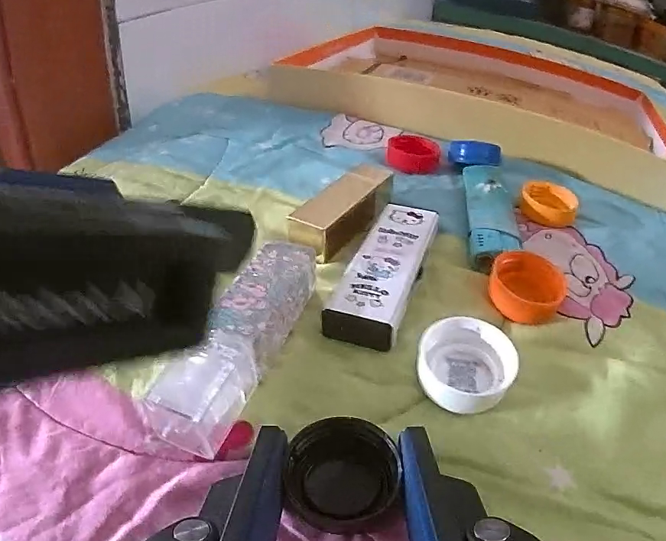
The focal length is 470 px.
Operator: From the camera, how far is the tray near column 476, row 121?
Robot: about 278 mm
Operator: what is distance of the spot at column 592, row 183 to the camera
Robot: about 266 mm
Operator: Depth check: which is nearer the camera, the spot at column 343, row 429 or the spot at column 484, row 383?
Robot: the spot at column 343, row 429
Operator: In three-dimensional space, how far apart are the spot at column 439, row 99 and the tray near column 476, row 121?
Robot: about 27 mm
Operator: Tell me if the spot at column 231, row 404 is farther away than the spot at column 439, row 99. (Y/N)
Robot: N
Operator: What's the z-distance of the spot at column 392, row 419 from the camera?
Robot: about 134 mm
Operator: Please report the distance between the lens and the spot at column 479, row 118.
Robot: about 276 mm
